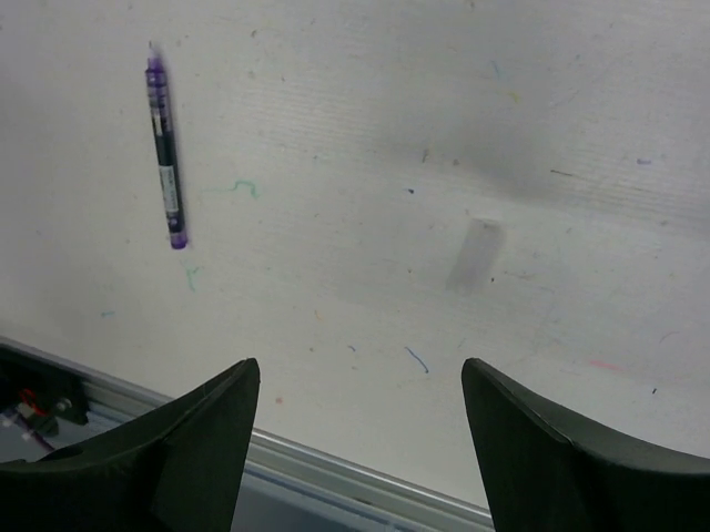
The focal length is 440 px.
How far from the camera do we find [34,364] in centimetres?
42.5

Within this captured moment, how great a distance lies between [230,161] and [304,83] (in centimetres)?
6.6

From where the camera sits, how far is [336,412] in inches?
13.34

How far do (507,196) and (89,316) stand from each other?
0.352 meters

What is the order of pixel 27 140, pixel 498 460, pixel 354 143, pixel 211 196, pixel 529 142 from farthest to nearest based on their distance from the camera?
1. pixel 27 140
2. pixel 211 196
3. pixel 354 143
4. pixel 529 142
5. pixel 498 460

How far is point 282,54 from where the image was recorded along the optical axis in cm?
20.9

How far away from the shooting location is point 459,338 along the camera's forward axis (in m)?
0.266

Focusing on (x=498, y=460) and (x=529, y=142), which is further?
(x=529, y=142)

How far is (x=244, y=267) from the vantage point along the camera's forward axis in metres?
0.288

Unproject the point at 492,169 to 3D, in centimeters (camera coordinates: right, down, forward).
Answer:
(6.1, -5.0, 20.8)

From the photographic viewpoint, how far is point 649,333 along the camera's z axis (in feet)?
0.748

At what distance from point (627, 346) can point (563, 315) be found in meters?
0.039

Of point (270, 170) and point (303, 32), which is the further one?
point (270, 170)

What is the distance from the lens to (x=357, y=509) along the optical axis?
396 millimetres

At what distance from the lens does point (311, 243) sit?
262mm

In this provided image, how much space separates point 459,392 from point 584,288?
0.109 m

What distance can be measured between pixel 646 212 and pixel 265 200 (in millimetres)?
196

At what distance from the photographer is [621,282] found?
0.714ft

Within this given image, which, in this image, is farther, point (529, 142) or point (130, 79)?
point (130, 79)

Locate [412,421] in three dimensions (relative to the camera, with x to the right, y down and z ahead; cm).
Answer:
(3.5, 10.9, 31.9)

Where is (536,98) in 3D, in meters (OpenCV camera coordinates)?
(0.074, -0.076, 0.187)

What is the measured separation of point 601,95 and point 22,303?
1.544ft

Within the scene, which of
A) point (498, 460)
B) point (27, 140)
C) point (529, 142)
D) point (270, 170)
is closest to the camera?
point (498, 460)
